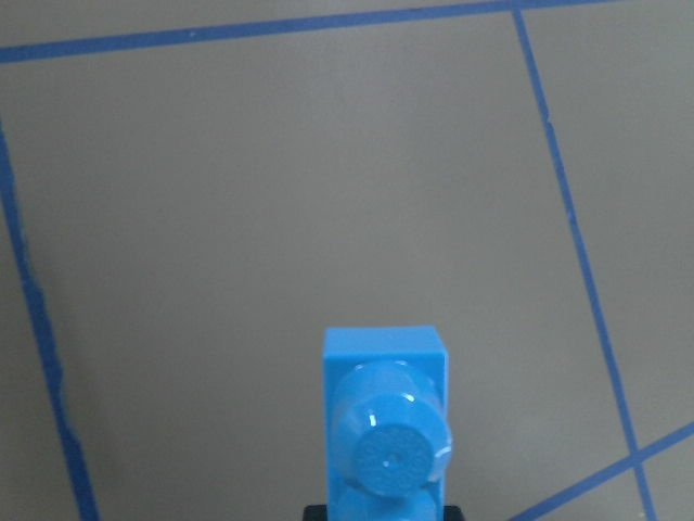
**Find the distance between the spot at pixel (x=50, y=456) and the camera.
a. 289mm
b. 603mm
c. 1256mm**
a

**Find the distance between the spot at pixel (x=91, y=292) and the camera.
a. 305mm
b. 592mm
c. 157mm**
a

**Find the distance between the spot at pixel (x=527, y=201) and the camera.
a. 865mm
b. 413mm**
b

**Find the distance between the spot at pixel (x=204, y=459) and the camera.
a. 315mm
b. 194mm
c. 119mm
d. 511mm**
a

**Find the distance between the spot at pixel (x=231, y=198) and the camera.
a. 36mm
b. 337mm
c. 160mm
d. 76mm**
b

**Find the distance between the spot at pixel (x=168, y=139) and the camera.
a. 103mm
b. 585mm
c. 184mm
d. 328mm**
d

